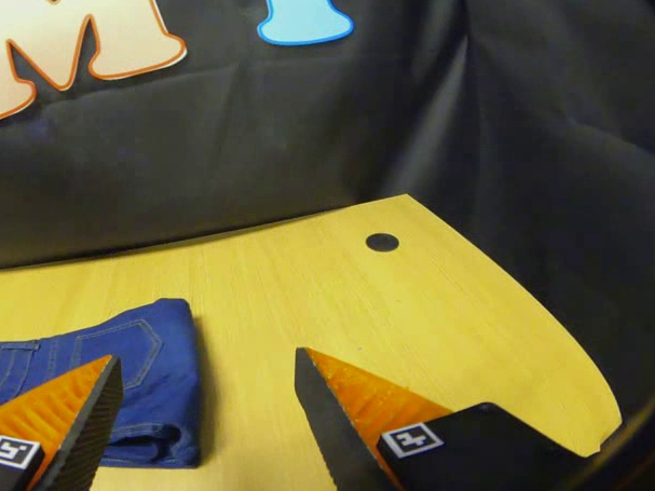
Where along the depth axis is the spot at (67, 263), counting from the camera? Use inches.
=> Depth: 19.9 in.
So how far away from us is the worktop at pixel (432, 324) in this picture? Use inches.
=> Approximately 16.9 in.
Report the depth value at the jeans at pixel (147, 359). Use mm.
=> Around 320 mm.
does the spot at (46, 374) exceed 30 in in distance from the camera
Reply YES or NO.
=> NO
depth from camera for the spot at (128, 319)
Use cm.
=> Depth: 38.3 cm.
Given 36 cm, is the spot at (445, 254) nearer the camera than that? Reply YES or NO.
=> NO
